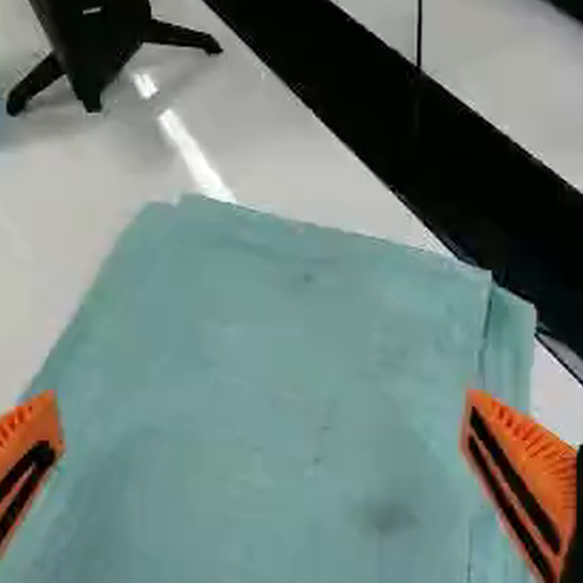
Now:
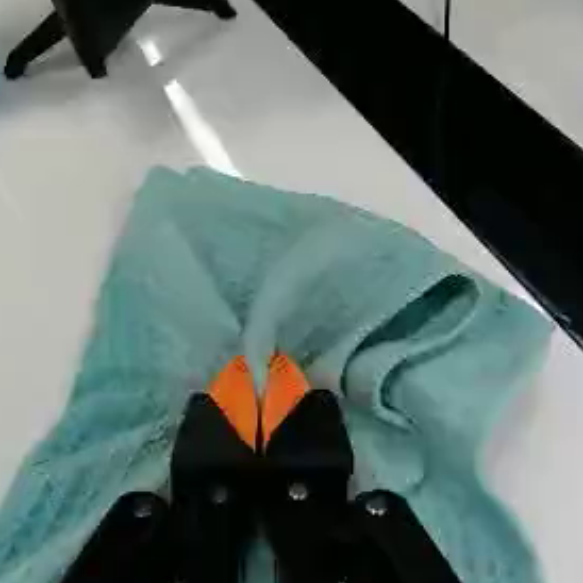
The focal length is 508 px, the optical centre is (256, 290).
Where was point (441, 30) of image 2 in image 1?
[414, 61]
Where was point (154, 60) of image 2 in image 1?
[147, 94]
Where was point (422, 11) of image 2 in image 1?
[396, 44]
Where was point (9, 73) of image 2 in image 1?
[11, 109]
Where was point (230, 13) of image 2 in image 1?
[217, 50]
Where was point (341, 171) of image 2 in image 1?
[322, 192]
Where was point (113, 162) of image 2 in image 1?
[109, 189]
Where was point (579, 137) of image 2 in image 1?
[545, 156]
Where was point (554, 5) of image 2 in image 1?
[519, 35]
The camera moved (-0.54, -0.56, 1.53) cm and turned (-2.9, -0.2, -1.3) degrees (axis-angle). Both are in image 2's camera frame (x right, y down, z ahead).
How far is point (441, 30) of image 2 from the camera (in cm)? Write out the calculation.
Match in image 1: (414, 61)
Lens distortion: small
Without the rotation = (414, 61) rotated by (2.9, 0.2, 1.3) degrees = (425, 33)
Shift in x = 425 - 441 = -16 px
Pixels from centre = 425 - 256 = 169 px
Depth = (focal length * move right - pixels from centre * move ahead) / shift = (508 * (-0.54) - 169 * 1.53) / (-16) = (-274.32 - 258.57) / (-16) = -532.89 / (-16) = 33.3 cm
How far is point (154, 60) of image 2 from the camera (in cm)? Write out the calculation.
Match in image 1: (147, 94)
Lens distortion: small
Without the rotation = (147, 94) rotated by (2.9, 0.2, 1.3) degrees = (151, 62)
Shift in x = 151 - 154 = -3 px, too small to triangulate
Depth ~ 32.5 cm
